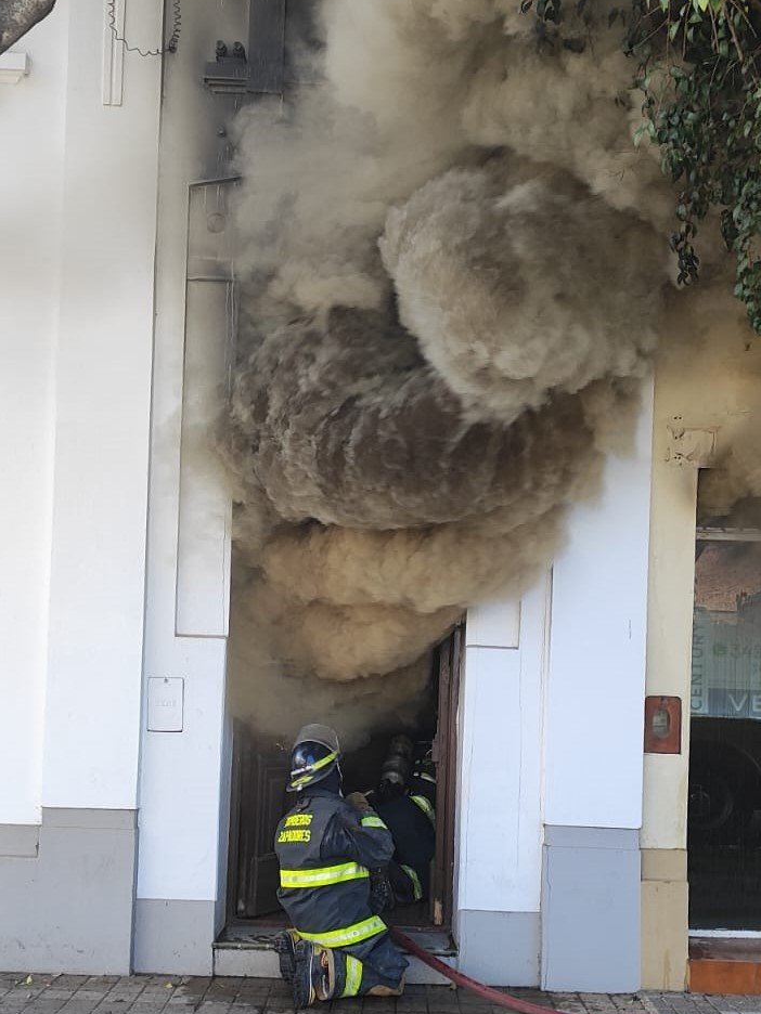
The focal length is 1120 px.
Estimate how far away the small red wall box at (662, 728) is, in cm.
625.4
